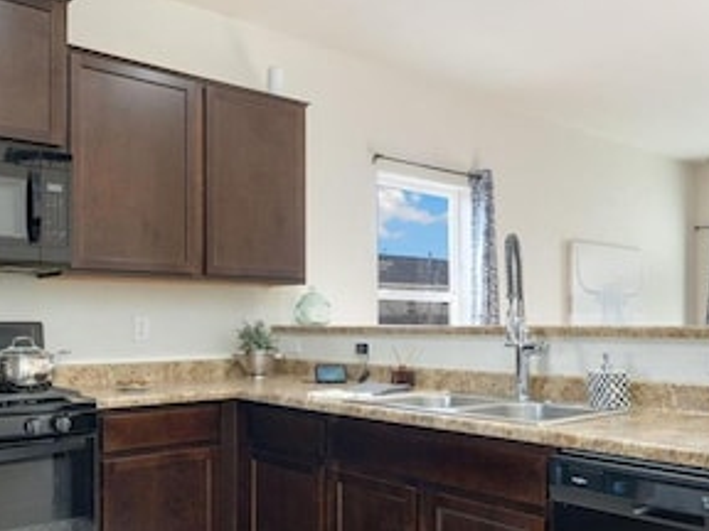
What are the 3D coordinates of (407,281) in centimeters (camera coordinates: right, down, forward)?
(34, 12, 485)

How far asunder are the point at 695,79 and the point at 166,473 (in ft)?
14.0

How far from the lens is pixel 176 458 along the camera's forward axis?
9.30ft

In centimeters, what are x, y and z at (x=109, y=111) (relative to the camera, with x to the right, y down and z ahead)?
(-98, -60, 303)

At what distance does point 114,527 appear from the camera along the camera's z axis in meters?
2.64

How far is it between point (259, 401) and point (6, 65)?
60.0 inches

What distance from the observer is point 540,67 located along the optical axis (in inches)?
189

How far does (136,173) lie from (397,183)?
2106 millimetres

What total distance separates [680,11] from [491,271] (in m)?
1.90

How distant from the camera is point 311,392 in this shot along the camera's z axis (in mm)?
2910

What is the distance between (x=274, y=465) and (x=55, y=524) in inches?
32.3

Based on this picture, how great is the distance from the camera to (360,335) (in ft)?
11.1

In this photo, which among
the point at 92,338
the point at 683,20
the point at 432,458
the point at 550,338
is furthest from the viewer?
the point at 683,20

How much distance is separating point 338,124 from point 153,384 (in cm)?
194

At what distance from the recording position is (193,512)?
287cm

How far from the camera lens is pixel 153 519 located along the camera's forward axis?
2.75 m

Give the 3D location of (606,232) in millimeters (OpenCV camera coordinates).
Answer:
(2191, -261, 6517)

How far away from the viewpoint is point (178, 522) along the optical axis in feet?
9.25

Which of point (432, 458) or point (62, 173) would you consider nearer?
point (432, 458)

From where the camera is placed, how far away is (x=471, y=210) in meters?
5.22

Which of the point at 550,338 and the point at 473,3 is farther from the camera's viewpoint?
the point at 473,3

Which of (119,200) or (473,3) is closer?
(119,200)

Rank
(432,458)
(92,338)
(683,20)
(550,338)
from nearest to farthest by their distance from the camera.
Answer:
(432,458) → (550,338) → (92,338) → (683,20)
